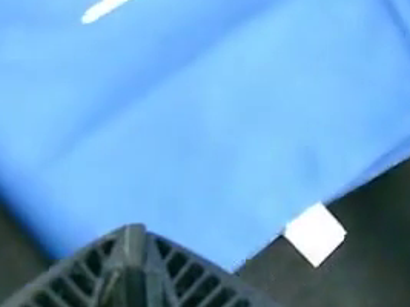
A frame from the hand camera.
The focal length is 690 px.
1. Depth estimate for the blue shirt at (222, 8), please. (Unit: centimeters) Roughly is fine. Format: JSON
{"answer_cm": 21}
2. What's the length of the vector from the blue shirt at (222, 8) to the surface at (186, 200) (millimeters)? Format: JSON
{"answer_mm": 59}
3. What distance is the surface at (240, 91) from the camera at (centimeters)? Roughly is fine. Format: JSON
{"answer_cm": 21}
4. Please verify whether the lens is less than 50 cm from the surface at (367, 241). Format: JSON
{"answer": true}
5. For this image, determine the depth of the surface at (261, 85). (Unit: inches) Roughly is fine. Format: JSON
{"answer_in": 8}
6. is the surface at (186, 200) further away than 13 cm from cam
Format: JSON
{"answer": true}
